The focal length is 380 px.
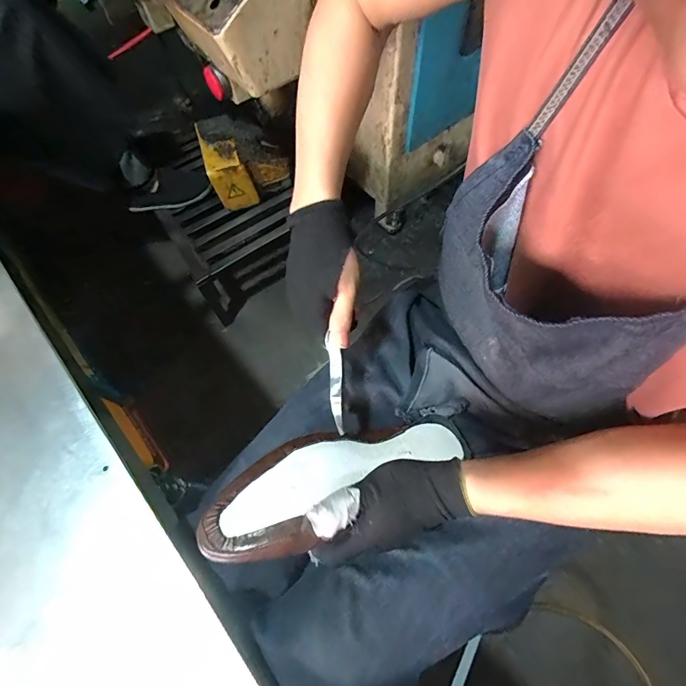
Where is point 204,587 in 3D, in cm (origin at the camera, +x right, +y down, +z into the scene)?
(-12.9, 22.8, 35.3)

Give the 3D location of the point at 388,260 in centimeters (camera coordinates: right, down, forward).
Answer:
(16.2, -29.4, 133.9)

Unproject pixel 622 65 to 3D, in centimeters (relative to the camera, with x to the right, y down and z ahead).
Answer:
(13.9, -13.8, 18.5)

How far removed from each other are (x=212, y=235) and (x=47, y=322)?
1.632ft

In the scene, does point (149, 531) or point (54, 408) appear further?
point (54, 408)

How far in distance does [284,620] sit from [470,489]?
207 mm

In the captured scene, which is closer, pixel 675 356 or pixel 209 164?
pixel 675 356

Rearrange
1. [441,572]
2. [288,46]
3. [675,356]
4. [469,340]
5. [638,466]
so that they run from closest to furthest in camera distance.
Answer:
[675,356] < [638,466] < [441,572] < [469,340] < [288,46]

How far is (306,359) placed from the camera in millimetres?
1237

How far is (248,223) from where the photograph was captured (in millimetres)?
1114

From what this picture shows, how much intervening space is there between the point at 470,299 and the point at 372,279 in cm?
94.4

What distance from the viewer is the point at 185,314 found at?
1226 millimetres

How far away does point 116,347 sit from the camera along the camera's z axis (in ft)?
3.66

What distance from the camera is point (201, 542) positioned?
32.1 centimetres

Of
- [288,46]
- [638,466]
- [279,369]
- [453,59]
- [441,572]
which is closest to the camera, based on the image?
[638,466]

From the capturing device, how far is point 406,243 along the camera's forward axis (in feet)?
4.46

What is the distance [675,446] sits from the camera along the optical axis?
283 mm

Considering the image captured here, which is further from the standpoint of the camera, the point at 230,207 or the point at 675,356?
the point at 230,207

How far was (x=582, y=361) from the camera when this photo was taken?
0.27m

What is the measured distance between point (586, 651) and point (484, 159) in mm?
1142

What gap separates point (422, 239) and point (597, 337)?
116.0 cm

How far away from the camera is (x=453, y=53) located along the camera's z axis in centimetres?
93.6

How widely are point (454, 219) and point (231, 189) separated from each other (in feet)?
2.88
